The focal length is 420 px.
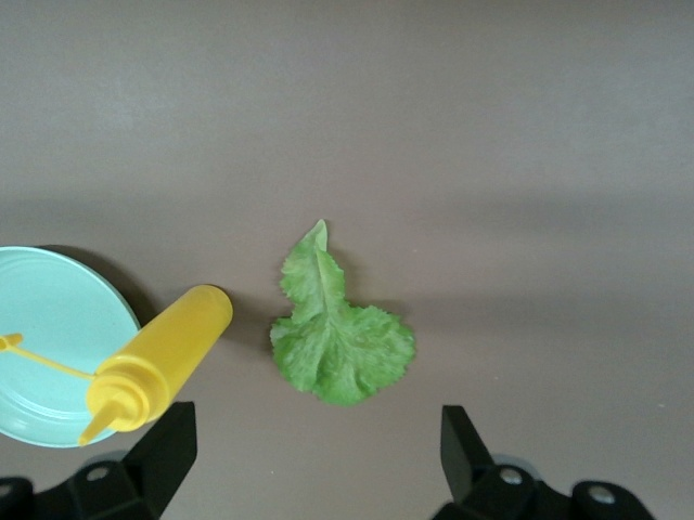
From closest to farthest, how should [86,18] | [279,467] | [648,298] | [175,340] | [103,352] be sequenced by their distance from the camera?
1. [175,340]
2. [86,18]
3. [648,298]
4. [103,352]
5. [279,467]

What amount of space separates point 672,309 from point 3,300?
1.964 ft

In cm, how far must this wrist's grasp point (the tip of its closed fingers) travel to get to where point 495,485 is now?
7.8

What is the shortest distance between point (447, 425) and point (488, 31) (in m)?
0.298

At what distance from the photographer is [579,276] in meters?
0.360

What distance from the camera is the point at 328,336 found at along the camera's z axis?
1.225 ft

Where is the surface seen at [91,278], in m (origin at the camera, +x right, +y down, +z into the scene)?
(-0.222, 0.015, 0.359)

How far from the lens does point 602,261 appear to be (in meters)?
0.355

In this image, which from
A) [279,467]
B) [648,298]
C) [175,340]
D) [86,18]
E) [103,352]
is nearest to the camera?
[175,340]

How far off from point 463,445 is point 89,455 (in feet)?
1.498

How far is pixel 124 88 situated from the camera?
0.335m

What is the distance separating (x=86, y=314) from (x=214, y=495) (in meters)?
0.227

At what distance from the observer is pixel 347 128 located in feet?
1.103

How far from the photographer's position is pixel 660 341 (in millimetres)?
372

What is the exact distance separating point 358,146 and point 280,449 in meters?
0.301

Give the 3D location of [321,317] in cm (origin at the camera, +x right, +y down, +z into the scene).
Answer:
(-2.5, 4.9, 37.0)

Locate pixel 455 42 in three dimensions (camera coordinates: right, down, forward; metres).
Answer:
(0.081, -0.167, 0.317)

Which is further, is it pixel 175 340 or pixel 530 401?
pixel 530 401

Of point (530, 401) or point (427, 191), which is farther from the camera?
point (530, 401)

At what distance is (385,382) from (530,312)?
145mm

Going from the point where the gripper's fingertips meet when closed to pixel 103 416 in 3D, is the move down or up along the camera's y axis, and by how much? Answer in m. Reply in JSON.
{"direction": "down", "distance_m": 0.025}

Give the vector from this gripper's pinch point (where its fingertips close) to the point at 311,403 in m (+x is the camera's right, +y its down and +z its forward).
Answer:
(-0.025, 0.076, 0.238)

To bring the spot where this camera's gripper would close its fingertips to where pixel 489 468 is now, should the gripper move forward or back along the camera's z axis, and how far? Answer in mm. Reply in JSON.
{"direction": "back", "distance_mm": 53}

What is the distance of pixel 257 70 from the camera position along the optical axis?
32.8 centimetres

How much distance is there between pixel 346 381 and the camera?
1.259 ft

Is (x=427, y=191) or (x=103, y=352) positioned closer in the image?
(x=427, y=191)

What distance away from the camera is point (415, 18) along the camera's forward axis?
1.031ft
